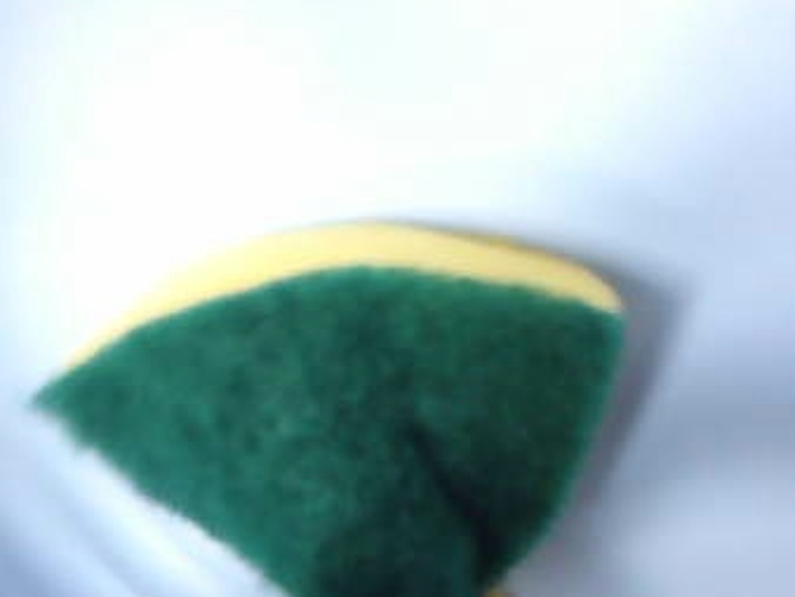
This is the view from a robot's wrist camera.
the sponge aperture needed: 6 centimetres
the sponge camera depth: 13 centimetres
